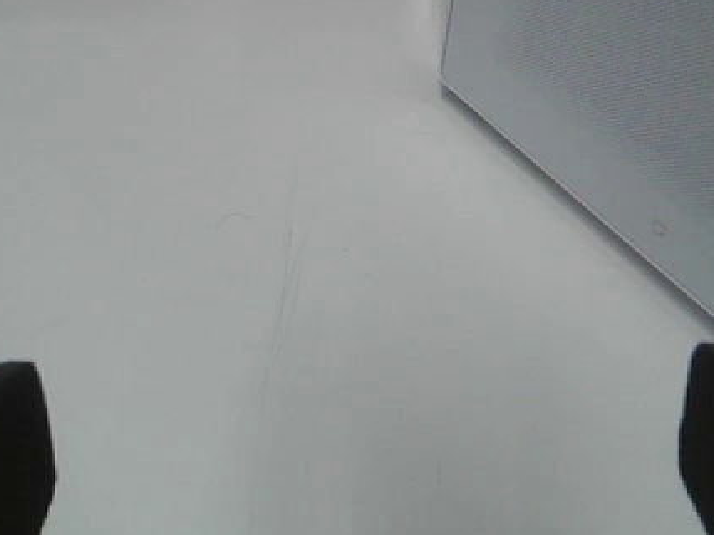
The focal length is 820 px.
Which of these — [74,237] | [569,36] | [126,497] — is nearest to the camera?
[126,497]

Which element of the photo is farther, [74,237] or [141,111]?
[141,111]

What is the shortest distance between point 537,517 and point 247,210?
227 mm

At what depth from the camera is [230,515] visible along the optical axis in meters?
0.370

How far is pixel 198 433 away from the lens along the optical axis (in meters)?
0.394

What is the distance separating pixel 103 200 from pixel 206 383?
0.138 meters

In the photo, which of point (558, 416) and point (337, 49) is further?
point (337, 49)

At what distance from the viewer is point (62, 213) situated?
0.471 metres

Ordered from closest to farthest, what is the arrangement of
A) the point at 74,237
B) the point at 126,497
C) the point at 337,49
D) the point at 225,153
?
the point at 126,497, the point at 74,237, the point at 225,153, the point at 337,49

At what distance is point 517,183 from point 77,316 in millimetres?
259

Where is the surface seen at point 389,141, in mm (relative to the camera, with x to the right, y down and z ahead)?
(21, -79, 515)

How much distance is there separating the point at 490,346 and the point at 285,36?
11.05 inches

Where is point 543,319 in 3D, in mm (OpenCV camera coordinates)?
(99, 27, 437)

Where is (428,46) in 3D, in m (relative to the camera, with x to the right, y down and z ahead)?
(0.050, -0.156, 0.575)

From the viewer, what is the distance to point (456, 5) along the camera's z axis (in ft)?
1.602

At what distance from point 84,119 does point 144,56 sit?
0.070 meters

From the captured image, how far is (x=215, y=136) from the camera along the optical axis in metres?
0.514

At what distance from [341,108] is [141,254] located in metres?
0.164

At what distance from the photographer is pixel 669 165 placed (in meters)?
0.405

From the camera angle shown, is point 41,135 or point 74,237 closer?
point 74,237

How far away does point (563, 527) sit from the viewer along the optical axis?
371 millimetres

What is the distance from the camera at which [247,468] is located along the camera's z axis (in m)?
0.383

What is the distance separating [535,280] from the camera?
1.485 feet
